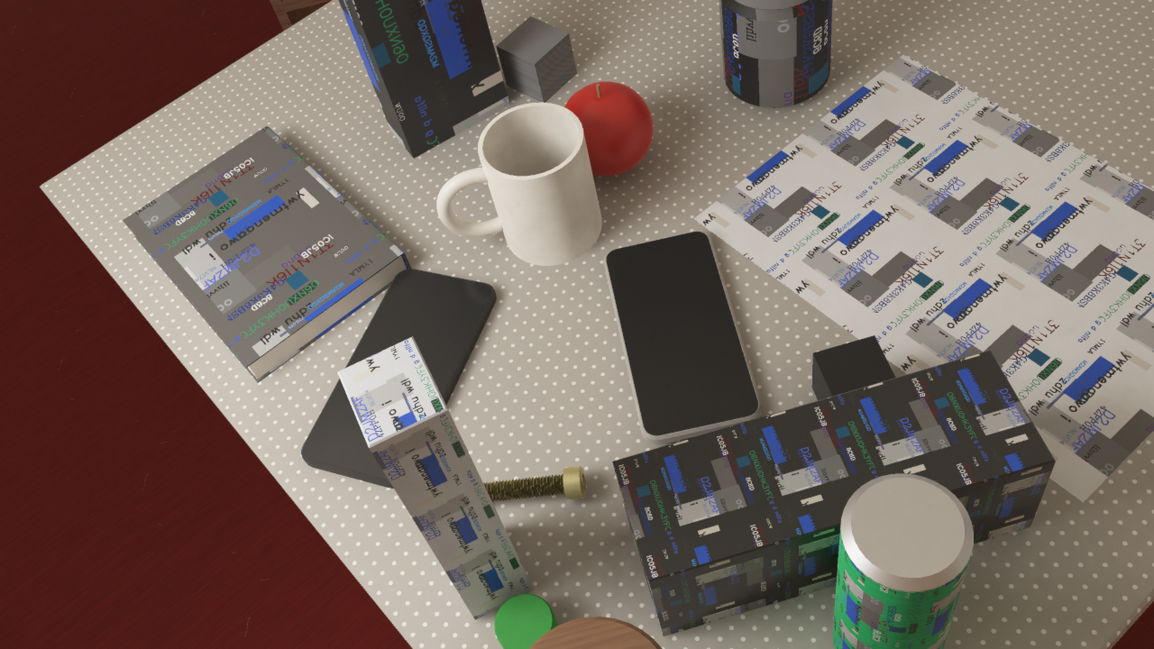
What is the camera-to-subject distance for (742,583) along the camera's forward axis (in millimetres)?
555

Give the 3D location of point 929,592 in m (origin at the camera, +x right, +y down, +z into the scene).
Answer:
(0.141, 0.108, 0.448)

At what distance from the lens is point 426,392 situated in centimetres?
46.6

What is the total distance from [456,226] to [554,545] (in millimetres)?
225

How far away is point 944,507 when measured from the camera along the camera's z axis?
0.461 metres

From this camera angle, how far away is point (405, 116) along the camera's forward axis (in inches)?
31.31

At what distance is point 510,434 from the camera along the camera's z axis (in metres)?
0.673

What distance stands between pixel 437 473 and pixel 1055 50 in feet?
1.842

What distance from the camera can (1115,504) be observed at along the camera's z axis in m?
0.589

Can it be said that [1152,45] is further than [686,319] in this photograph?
Yes

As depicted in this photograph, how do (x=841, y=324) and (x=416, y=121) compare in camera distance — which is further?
(x=416, y=121)

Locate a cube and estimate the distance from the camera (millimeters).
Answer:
(536, 59), 811 millimeters

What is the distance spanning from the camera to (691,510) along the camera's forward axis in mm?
545

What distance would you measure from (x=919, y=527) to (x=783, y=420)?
11.9 centimetres

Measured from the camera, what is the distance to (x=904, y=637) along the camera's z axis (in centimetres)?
48.8

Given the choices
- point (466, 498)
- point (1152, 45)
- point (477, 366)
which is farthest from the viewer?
point (1152, 45)

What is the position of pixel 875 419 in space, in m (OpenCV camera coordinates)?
(0.149, 0.047, 0.558)

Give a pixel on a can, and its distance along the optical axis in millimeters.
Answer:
(900, 564), 450 millimeters

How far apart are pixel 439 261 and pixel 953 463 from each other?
372 mm
